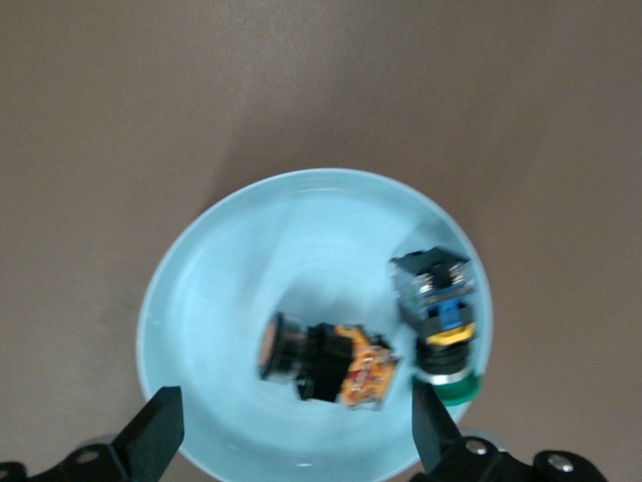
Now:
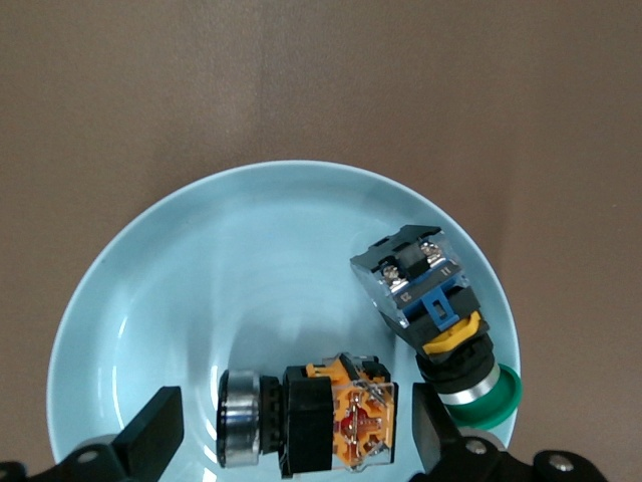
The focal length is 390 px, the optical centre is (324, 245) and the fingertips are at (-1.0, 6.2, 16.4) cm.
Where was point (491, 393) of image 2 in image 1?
[459, 382]
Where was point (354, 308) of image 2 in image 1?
[380, 293]
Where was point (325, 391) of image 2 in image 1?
[349, 348]
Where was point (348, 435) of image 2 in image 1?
[356, 383]
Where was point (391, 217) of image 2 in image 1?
[429, 235]
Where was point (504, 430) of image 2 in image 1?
[459, 409]
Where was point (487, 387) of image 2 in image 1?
[458, 377]
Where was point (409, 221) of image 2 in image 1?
[442, 242]
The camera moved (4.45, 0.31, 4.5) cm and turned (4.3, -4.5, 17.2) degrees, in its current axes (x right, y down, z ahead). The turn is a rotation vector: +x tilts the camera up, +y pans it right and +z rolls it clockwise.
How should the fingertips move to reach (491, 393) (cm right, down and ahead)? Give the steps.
In image 1: (459, 382)
Lens distortion: small
Without the rotation = (459, 382) rotated by (-4.3, 4.5, -17.2) degrees = (540, 367)
Disparity in x = 540 − 491 = 49 px
Pixels from centre = 540 − 324 = 216 px
Depth = (focal length × move right − pixels from centre × move ahead) / disparity = (390 × 4.45 − 216 × 4.5) / 49 = (1735.5 − 972) / 49 = 763.5 / 49 = 15.6 cm
Right of the camera = (x − centre x) × depth / focal length = (491 − 324) × 15.6 / 390 = 6.7 cm
Down from the camera = (y − centre y) × depth / focal length = (393 − 245) × 15.6 / 390 = 5.9 cm
Offset = (right, down, depth) − fingertips = (6.7, 5.9, 15.6) − (-1.0, 6.2, 16.4) = (7.7, -0.3, -0.8) cm
If I closed now, would that point be between the fingertips? no
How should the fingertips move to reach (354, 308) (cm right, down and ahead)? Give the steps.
In image 1: (380, 293)
Lens distortion: small
Without the rotation = (380, 293) rotated by (-4.3, 4.5, -17.2) degrees = (429, 300)
Disparity in x = 429 − 354 = 75 px
Pixels from centre = 429 − 324 = 105 px
Depth = (focal length × move right − pixels from centre × move ahead) / disparity = (390 × 4.45 − 105 × 4.5) / 75 = (1735.5 − 472.5) / 75 = 1263 / 75 = 16.8 cm
Right of the camera = (x − centre x) × depth / focal length = (354 − 324) × 16.8 / 390 = 1.3 cm
Down from the camera = (y − centre y) × depth / focal length = (308 − 245) × 16.8 / 390 = 2.7 cm
Offset = (right, down, depth) − fingertips = (1.3, 2.7, 16.8) − (-1.0, 6.2, 16.4) = (2.3, -3.5, 0.4) cm
If I closed now, would that point be between the fingertips? no
